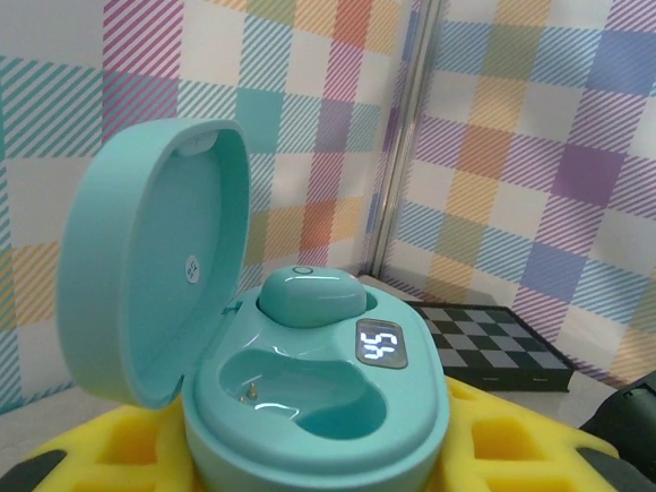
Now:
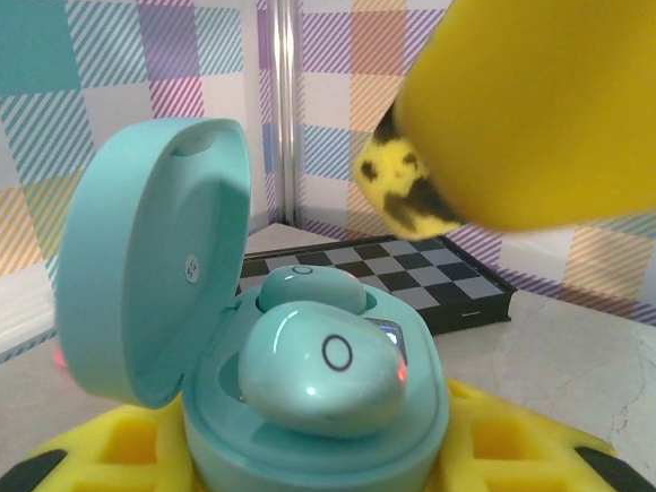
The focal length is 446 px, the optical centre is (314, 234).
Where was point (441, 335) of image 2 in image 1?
[514, 391]
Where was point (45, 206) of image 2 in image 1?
hidden
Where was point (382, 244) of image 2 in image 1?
[464, 311]
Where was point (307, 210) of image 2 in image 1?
[390, 269]
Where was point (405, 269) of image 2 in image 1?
[487, 335]
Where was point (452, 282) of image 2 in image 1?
[526, 352]
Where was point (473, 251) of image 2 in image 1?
[534, 331]
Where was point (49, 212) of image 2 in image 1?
hidden
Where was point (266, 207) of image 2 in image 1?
[358, 260]
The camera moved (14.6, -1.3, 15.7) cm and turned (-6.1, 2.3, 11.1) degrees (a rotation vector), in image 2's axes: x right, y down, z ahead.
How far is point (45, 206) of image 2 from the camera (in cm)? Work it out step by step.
In image 1: hidden, so can't triangulate
Estimated depth ≈ 48.3 cm
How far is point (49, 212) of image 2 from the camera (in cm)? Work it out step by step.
In image 1: hidden, so can't triangulate
Estimated depth ≈ 48.8 cm
